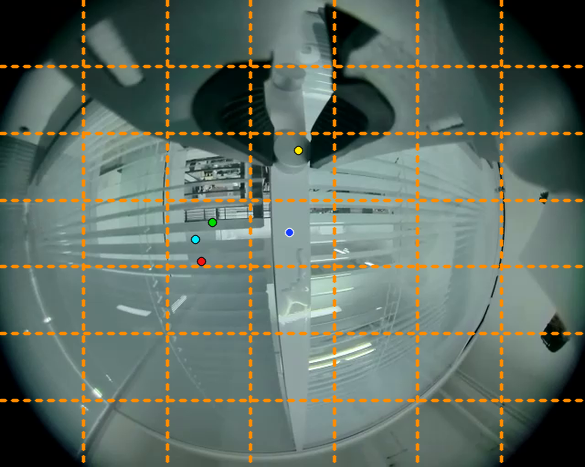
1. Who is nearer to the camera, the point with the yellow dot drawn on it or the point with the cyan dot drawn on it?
The point with the yellow dot drawn on it.
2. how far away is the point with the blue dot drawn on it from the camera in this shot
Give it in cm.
11.6 cm.
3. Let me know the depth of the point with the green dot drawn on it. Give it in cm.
13.1 cm.
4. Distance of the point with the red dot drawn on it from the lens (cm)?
13.2 cm.
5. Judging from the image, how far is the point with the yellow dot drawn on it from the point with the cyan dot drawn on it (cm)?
13.6 cm.
